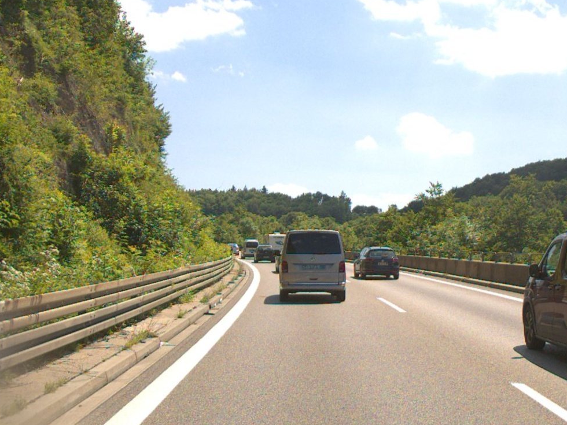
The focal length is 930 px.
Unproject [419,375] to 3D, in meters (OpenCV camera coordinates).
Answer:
(1.63, 1.87, 11.12)

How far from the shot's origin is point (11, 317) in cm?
951

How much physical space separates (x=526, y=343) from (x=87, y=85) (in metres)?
30.1

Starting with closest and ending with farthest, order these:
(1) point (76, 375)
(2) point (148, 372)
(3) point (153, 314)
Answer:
1. (1) point (76, 375)
2. (2) point (148, 372)
3. (3) point (153, 314)

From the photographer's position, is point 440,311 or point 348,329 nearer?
point 348,329

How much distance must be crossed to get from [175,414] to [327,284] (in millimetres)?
16470

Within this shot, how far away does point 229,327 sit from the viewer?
17.9 m

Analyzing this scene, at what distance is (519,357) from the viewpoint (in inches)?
509

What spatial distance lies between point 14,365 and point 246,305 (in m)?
15.1

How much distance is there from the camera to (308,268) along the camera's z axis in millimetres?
25261

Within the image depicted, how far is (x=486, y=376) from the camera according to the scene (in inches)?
437

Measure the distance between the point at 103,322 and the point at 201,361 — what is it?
73.5 inches

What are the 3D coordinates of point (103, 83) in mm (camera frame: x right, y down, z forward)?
(-8466, -5770, 44675)

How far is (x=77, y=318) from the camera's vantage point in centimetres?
1203

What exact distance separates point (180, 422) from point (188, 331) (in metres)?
9.08

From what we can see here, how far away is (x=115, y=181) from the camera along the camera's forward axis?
118 feet

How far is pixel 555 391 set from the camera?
32.4 feet

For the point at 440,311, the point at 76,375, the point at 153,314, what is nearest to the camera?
the point at 76,375

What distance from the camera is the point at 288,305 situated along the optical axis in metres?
24.6

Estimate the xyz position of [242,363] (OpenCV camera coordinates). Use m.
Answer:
(-0.54, 1.91, 12.37)

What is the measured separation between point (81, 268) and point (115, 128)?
24471 mm

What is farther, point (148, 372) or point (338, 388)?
point (148, 372)

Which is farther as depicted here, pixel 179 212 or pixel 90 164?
pixel 179 212
